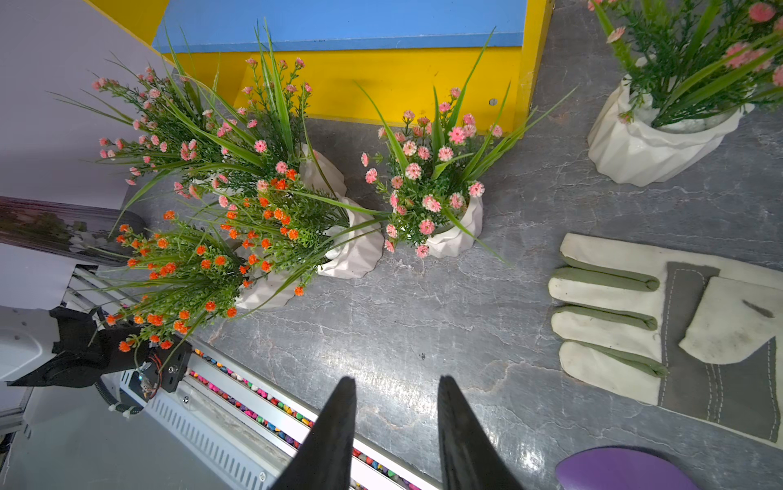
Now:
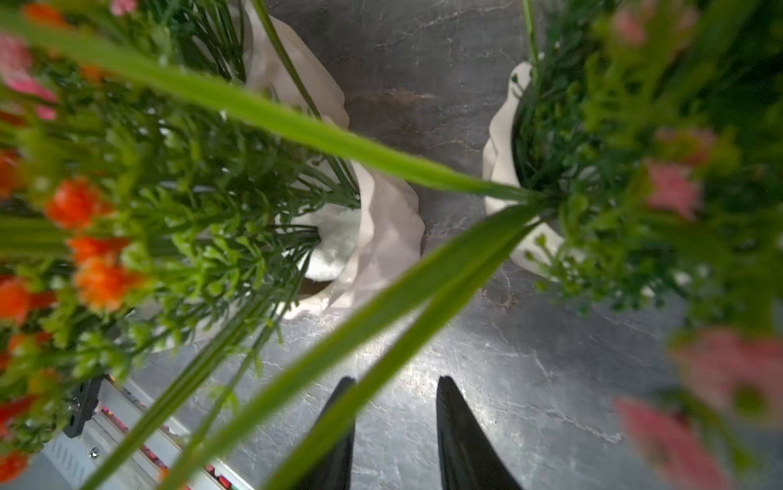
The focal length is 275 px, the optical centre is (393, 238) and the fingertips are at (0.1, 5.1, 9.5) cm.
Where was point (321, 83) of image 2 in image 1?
[333, 174]
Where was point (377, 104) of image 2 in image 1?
[360, 180]
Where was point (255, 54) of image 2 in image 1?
[307, 168]
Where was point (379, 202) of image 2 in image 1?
[357, 223]
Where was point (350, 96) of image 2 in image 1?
[346, 177]
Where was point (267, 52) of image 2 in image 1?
[312, 167]
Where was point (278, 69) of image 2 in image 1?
[315, 172]
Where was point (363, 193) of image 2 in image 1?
[350, 220]
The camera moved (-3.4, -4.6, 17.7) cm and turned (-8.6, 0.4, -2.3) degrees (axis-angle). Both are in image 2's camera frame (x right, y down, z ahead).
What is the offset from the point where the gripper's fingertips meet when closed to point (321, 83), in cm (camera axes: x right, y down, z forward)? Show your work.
Same point in image 1: (333, 174)
Lens distortion: small
Without the rotation = (333, 174) rotated by (8.6, -0.4, 2.3) degrees = (332, 126)
Disparity in y = 126 - 83 = 43 px
Pixels from centre = 126 - 238 = -112 px
Depth = (focal length * move down - pixels from centre * move ahead) / disparity = (275 * (-4.6) - (-112) * 17.7) / 43 = (-1265 - (-1982.4)) / 43 = 717.4 / 43 = 16.7 cm
Right of the camera ≈ -4.4 cm
Down from the camera ≈ -8.7 cm
From the fingertips = (right, down, depth) - fingertips = (-4.4, -8.7, 16.7) - (0.1, 5.1, 9.5) = (-4.5, -13.8, 7.2) cm
Between the fingers? no
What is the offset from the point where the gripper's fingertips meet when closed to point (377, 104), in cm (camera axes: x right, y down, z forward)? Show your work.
Same point in image 1: (360, 180)
Lens distortion: small
Without the rotation = (360, 180) rotated by (8.6, -0.4, 2.3) degrees = (360, 134)
Disparity in y = 134 - 104 = 30 px
Pixels from centre = 134 - 238 = -104 px
Depth = (focal length * move down - pixels from centre * move ahead) / disparity = (275 * (-4.6) - (-104) * 17.7) / 30 = (-1265 - (-1840.8)) / 30 = 575.8 / 30 = 19.2 cm
Right of the camera ≈ -1.1 cm
Down from the camera ≈ -8.8 cm
From the fingertips = (right, down, depth) - fingertips = (-1.1, -8.8, 19.2) - (0.1, 5.1, 9.5) = (-1.2, -13.9, 9.7) cm
Between the fingers? no
